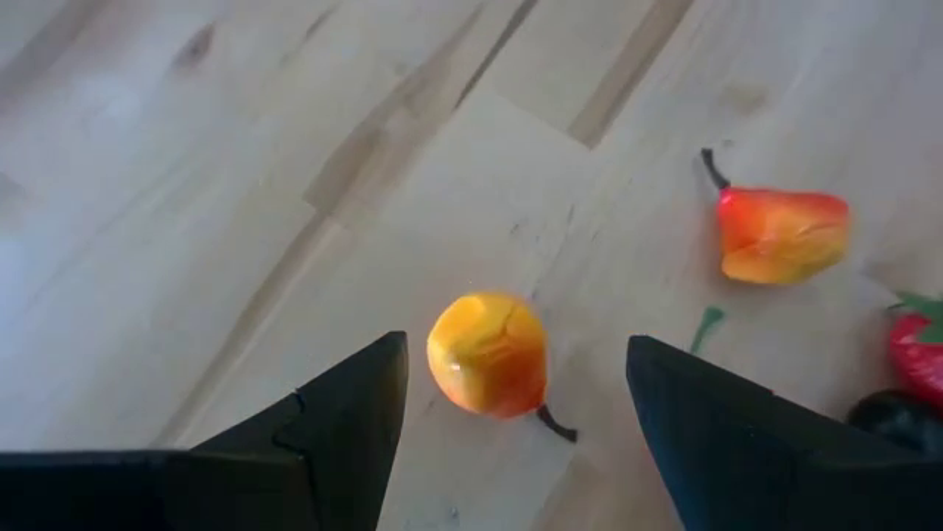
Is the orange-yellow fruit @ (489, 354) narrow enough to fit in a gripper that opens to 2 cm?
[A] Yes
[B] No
[B]

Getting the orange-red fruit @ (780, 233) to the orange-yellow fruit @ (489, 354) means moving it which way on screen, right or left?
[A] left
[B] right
[A]

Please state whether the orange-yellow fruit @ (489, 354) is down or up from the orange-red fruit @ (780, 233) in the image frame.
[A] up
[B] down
[B]

